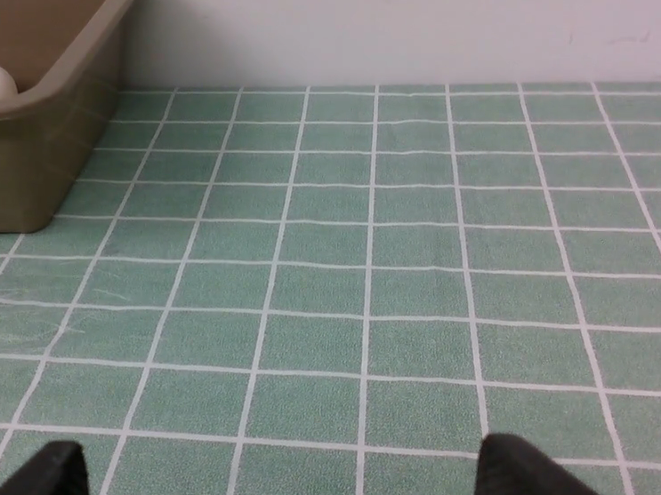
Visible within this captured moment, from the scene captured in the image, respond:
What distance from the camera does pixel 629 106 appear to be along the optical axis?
551mm

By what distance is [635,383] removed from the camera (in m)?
0.346

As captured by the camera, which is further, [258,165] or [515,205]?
[258,165]

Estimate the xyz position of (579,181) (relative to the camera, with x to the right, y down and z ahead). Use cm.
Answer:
(14.0, -3.7, 47.7)

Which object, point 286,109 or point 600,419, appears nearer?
point 600,419

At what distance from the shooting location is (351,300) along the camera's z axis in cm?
39.0

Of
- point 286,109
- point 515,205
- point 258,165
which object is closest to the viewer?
point 515,205

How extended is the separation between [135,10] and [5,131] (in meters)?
0.214

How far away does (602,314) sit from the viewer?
1.254ft

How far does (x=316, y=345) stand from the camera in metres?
0.364

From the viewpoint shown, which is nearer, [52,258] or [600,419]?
[600,419]

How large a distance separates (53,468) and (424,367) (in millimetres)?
265

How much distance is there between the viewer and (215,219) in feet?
1.481

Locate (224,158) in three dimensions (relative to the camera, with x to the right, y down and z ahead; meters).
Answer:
(-0.067, -0.056, 0.508)

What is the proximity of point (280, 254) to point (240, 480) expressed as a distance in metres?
0.148

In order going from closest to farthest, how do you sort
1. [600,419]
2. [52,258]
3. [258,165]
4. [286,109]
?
[600,419] < [52,258] < [258,165] < [286,109]

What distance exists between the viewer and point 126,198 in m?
0.469

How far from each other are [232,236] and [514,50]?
0.257 meters

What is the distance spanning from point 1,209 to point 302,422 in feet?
0.699

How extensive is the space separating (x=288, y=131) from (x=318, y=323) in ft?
0.644

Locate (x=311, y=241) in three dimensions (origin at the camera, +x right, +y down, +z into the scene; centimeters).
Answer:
(-1.0, -0.3, 43.2)

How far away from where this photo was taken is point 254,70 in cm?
58.7

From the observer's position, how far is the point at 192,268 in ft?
1.355
